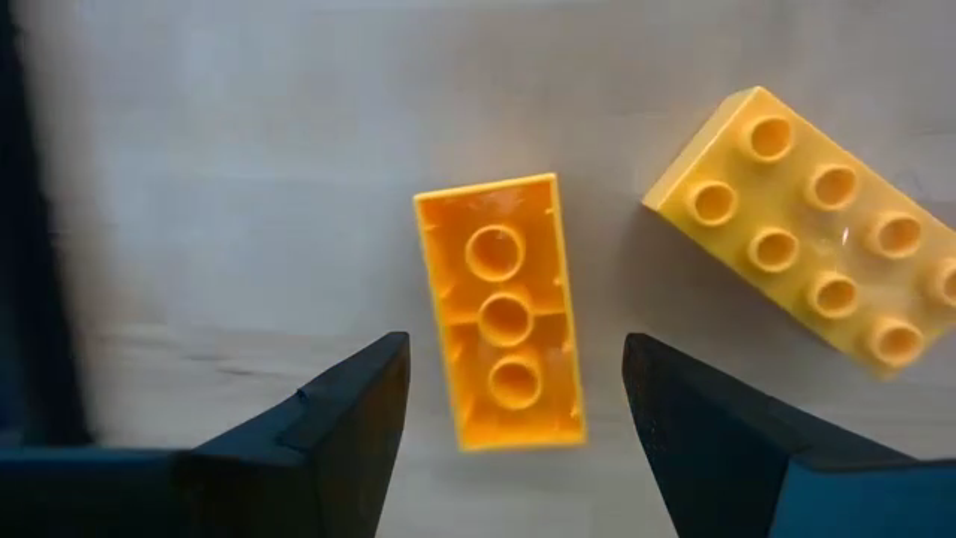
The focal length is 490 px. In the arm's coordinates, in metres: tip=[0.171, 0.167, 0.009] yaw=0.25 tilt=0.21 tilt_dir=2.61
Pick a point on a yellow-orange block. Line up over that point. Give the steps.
Yellow-orange block: pixel (489, 224)
Going straight down, the gripper lands at: (527, 351)
Error right in the image: about -0.010 m
Error up in the image: about 0.029 m
Image right, in the arm's axes = (cos(yaw), sin(yaw)) = (cos(0.25), sin(0.25)) = (0.969, 0.247)
Image up, in the arm's axes = (-sin(yaw), cos(yaw)) = (-0.247, 0.969)
Move = error right * image right + error up * image up = -0.010 * (0.969, 0.247) + 0.029 * (-0.247, 0.969) = (-0.017, 0.026) m
Goal = tip + move = (0.171, 0.167) + (-0.017, 0.026) = (0.154, 0.193) m
Distance to move = sqrt((-0.017)^2 + 0.026^2) = 0.031 m
Lined up before the move (within 0.02 m)? 0.031 >= 0.02, so no
